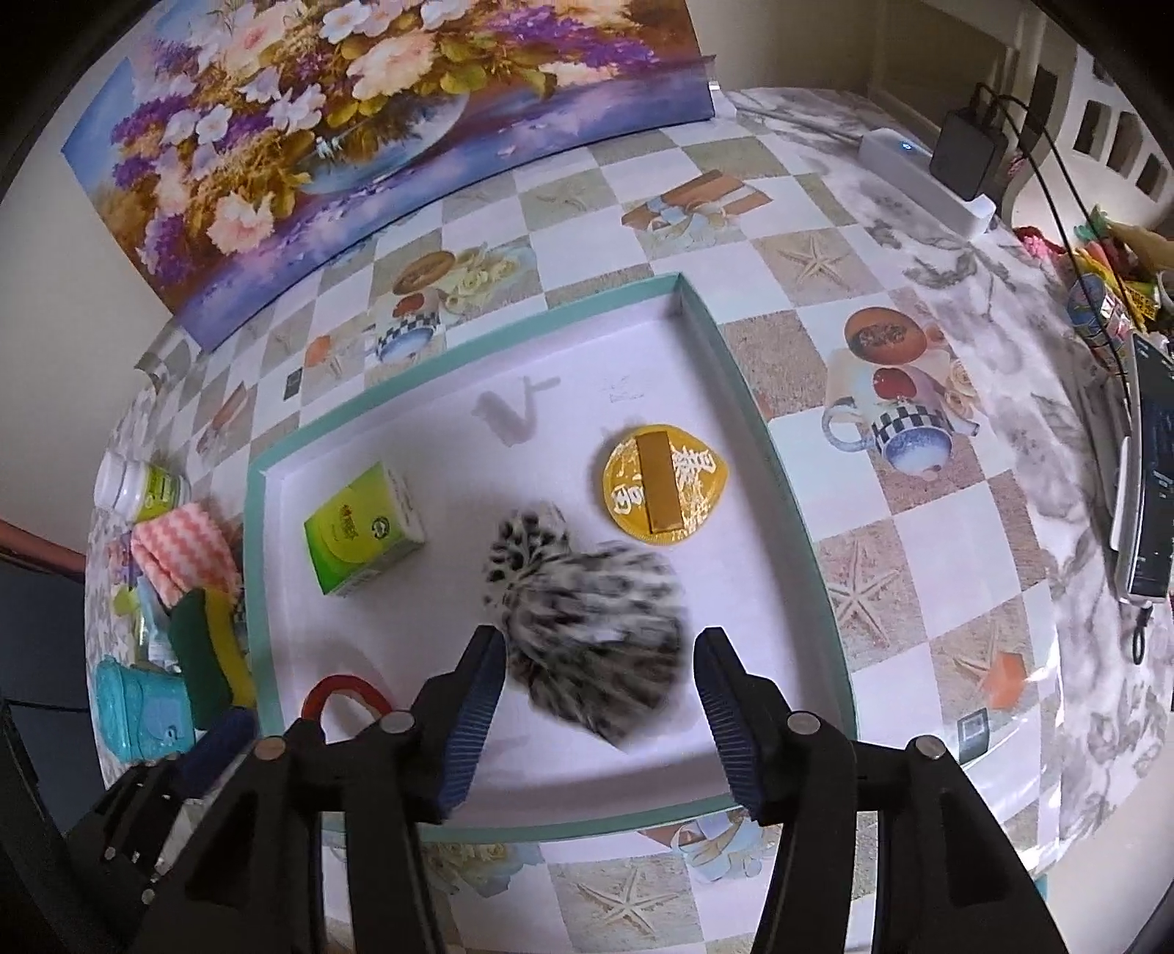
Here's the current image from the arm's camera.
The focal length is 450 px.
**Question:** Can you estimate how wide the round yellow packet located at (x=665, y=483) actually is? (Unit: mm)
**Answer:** 50 mm.

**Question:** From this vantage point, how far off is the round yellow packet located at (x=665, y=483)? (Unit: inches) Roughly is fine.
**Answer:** 7 in.

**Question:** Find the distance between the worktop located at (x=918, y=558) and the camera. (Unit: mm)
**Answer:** 171 mm.

